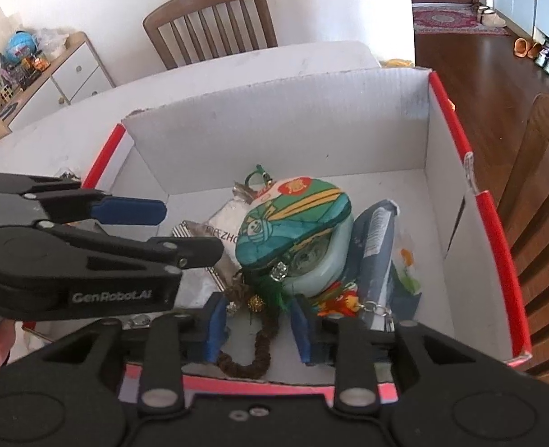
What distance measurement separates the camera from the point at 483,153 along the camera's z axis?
1.221 m

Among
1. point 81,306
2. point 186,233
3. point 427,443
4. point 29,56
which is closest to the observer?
point 427,443

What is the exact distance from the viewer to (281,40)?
1.152 meters

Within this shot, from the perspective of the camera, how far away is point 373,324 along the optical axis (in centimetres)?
16.7

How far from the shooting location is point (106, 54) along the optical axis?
1.176 meters

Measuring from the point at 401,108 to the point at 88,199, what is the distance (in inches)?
9.37

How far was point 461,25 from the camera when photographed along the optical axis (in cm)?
187.0

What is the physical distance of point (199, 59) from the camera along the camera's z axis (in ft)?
3.766

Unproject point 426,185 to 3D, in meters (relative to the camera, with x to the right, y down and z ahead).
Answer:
(0.138, -0.035, 0.283)

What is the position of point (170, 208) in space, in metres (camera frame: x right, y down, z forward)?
(-0.111, -0.016, 0.347)

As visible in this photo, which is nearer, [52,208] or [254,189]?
[52,208]

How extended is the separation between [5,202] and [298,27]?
1230 mm

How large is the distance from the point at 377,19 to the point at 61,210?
1.261 m

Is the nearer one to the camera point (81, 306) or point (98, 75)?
point (81, 306)

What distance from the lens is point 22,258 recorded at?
96 mm

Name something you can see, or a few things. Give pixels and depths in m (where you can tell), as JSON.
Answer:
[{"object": "brown bead string", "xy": [263, 348]}, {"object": "pouch", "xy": [295, 222], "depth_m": 0.207}]

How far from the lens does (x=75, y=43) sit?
1063mm

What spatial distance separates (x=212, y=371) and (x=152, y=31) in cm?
117.2
